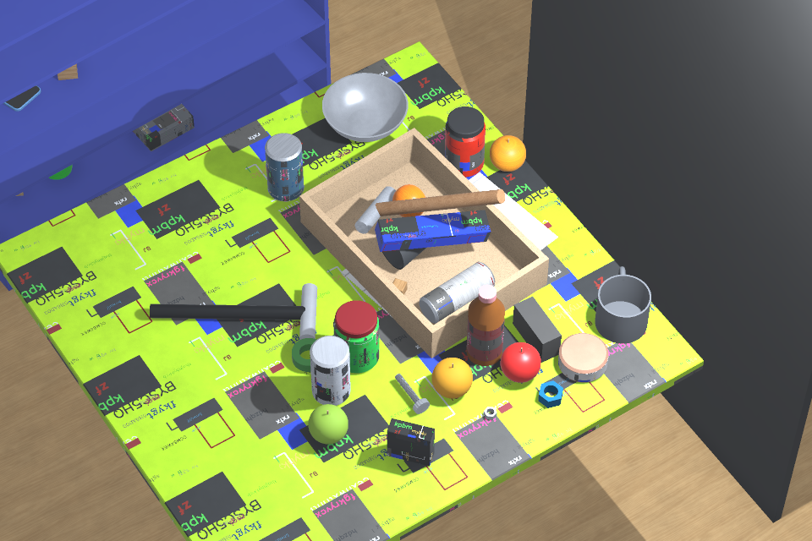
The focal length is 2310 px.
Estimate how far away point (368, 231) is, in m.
4.052
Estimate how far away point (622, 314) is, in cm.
404.0
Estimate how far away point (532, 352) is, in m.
3.923
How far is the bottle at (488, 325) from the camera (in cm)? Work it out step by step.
Real size ≈ 6.0 cm
Opposite edges: (468, 324), (503, 326)
Apparent size = sqrt((503 - 468)^2 + (326 - 324)^2) = 35 px
Distance from the camera = focal length * real size / apparent size = 2310 * 6.0 / 35 = 396.0 cm
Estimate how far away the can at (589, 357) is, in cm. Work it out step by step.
Real size ≈ 8.4 cm
Opposite edges: (558, 357), (607, 357)
Apparent size = 607 - 558 = 49 px
Distance from the camera = focal length * real size / apparent size = 2310 * 8.4 / 49 = 396.0 cm
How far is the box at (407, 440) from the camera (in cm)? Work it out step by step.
Real size ≈ 8.0 cm
Opposite edges: (387, 436), (434, 447)
Apparent size = sqrt((434 - 387)^2 + (447 - 436)^2) = 48 px
Distance from the camera = focal length * real size / apparent size = 2310 * 8.0 / 48 = 385.0 cm
